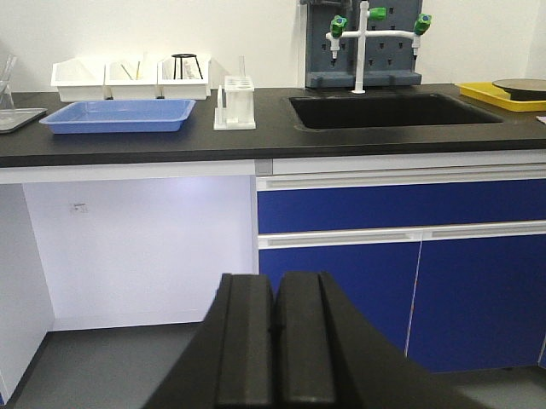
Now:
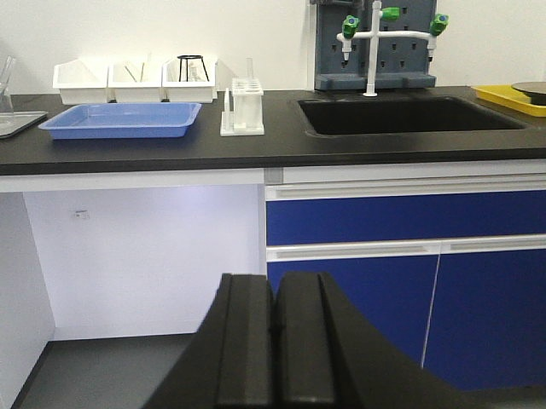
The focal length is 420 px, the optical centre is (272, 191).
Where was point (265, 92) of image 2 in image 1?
[257, 89]
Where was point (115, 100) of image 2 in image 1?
[112, 98]
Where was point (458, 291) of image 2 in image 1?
[440, 277]
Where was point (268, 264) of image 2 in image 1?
[259, 251]
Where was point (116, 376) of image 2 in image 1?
[114, 364]
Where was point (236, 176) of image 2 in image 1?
[229, 168]
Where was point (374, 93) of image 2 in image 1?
[363, 90]
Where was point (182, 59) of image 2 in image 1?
[176, 57]
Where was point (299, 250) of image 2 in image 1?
[290, 238]
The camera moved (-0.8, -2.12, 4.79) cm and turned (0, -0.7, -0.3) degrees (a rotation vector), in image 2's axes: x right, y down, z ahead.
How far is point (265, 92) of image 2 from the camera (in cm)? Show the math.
In image 1: (257, 89)
Lens distortion: small
With the camera's turn undone = (257, 89) rotated by (0, 0.7, 0.3) degrees = (263, 89)
Shift in y = 89 - 92 = -3 px, too small to triangulate
Depth ≈ 145.7 cm
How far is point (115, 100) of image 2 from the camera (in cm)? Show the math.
In image 1: (112, 98)
Lens distortion: small
With the camera's turn undone = (112, 98) rotated by (0, 0.7, 0.3) degrees = (118, 98)
Shift in x = 118 - 115 = 3 px, too small to triangulate
Depth ≈ 131.3 cm
